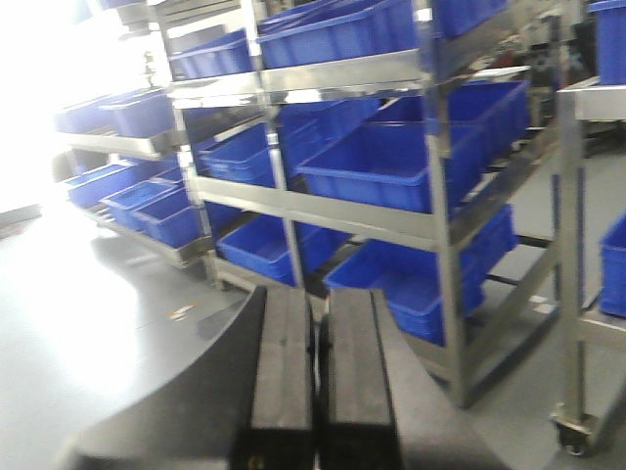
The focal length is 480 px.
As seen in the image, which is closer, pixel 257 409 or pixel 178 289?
pixel 257 409

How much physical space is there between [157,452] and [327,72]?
135.0 centimetres

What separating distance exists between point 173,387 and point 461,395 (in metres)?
1.45

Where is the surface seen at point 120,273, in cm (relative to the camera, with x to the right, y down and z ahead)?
(-104.0, 34.1, 275.1)

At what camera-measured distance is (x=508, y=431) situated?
1.29m

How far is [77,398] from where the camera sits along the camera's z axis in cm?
169.8

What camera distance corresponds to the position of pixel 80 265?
298.0cm

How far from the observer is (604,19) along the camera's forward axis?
86.9 cm

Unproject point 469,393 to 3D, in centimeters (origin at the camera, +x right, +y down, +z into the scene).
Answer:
(47.7, 51.4, 139.3)

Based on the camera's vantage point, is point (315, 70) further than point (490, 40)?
Yes

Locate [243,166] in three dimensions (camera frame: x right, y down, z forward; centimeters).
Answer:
(-22.9, -17.7, 182.3)

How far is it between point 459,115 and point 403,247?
52.7cm

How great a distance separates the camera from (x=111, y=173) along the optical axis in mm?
3521

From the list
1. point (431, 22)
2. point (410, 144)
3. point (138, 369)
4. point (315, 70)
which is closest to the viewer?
point (431, 22)

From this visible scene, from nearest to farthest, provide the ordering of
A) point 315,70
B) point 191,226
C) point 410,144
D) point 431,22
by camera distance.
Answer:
1. point 431,22
2. point 315,70
3. point 410,144
4. point 191,226

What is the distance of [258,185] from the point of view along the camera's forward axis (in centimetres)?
182.9

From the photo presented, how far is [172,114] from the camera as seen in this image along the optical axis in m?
2.24

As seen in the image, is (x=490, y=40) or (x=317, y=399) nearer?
(x=317, y=399)

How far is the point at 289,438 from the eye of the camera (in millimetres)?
69

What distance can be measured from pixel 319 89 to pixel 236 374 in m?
1.37

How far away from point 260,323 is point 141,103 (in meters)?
2.26

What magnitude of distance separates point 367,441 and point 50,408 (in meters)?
1.92

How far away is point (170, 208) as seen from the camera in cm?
258.1
